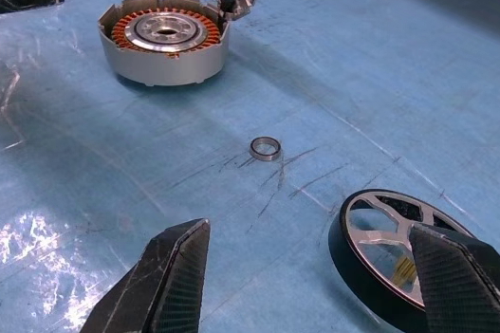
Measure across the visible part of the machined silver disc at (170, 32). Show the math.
Actual span ≈ 5.9 cm
Opposite edges: (125, 32), (207, 32)
Span in pixels = 207 - 125 = 82 px
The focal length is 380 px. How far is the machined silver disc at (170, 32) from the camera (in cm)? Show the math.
Depth = focal length * actual span / span in pixels = 380 * 5.9 / 82 = 27.3 cm
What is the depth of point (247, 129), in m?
0.256
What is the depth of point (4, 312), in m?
0.157
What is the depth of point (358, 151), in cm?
25.2
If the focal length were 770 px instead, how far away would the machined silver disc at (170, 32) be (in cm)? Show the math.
Depth = focal length * actual span / span in pixels = 770 * 5.9 / 82 = 55.4 cm
